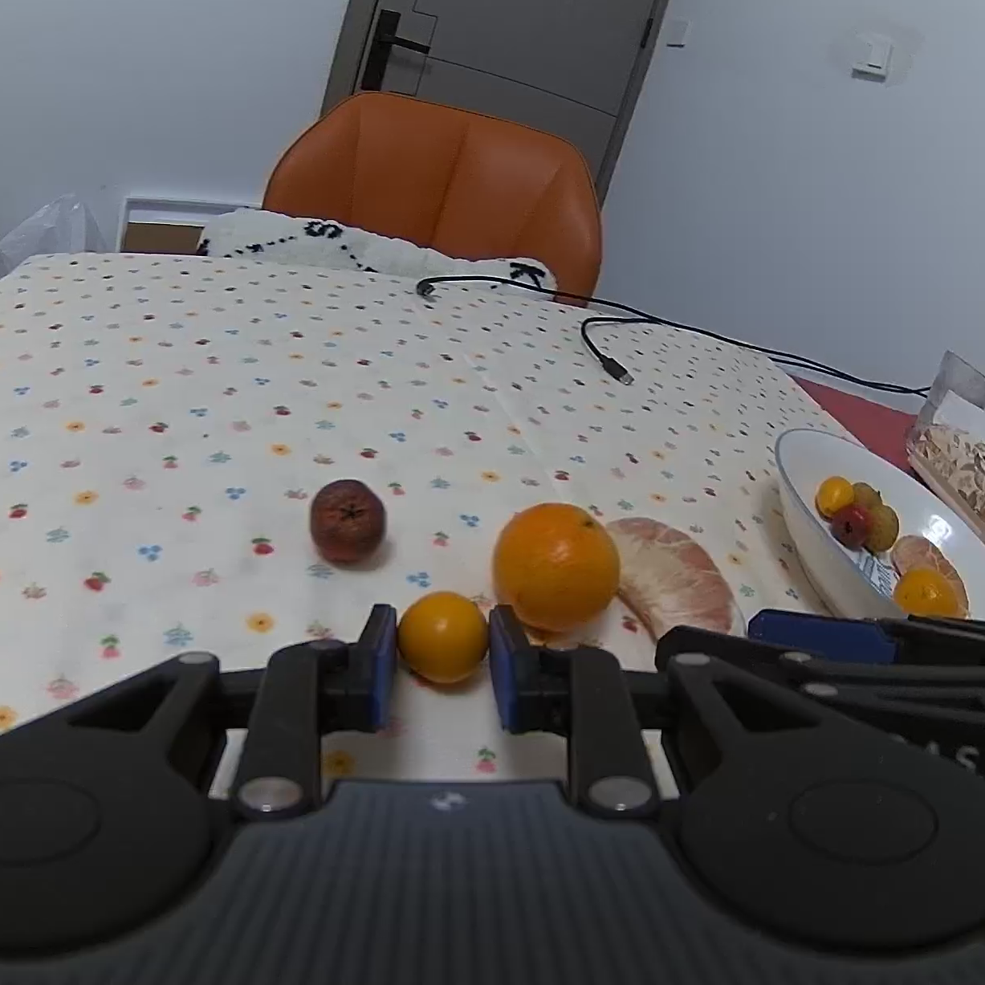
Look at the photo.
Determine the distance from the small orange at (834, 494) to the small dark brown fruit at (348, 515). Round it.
In the real scene, the small orange at (834, 494) and the small dark brown fruit at (348, 515) are separated by 28 centimeters, point to point.
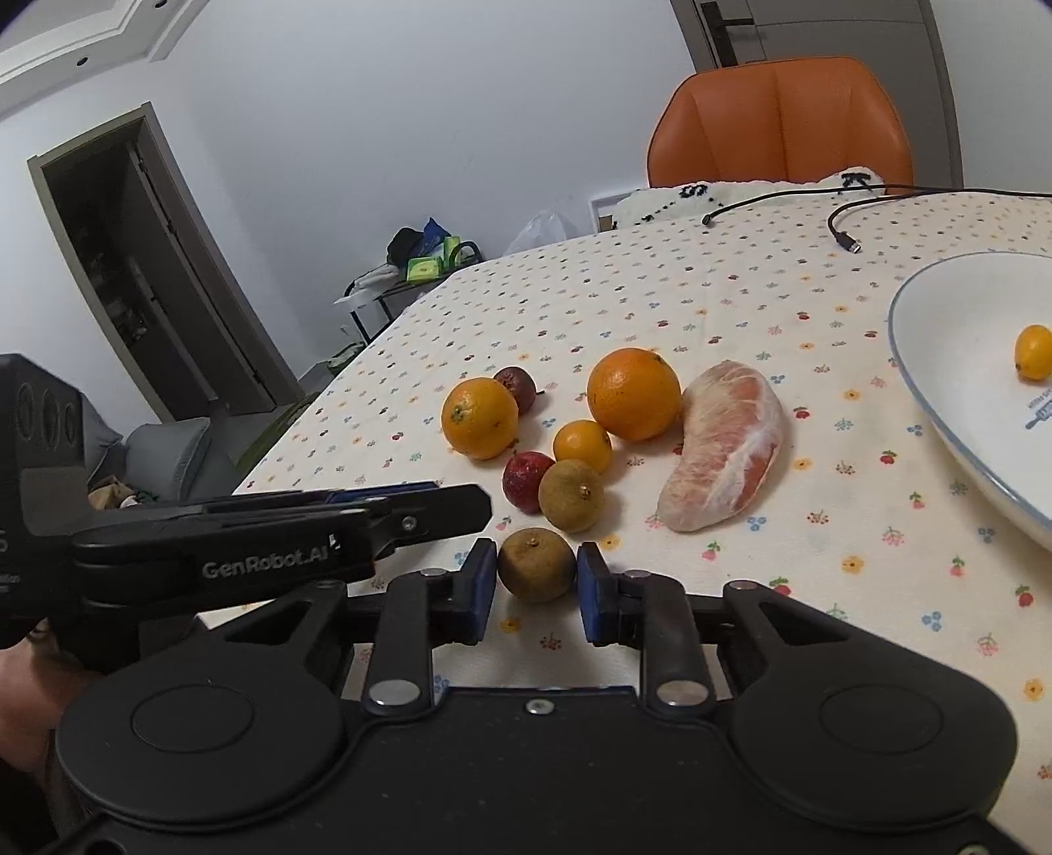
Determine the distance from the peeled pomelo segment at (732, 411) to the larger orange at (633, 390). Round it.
In the real scene, the peeled pomelo segment at (732, 411) and the larger orange at (633, 390) are separated by 4 centimeters, point to point.
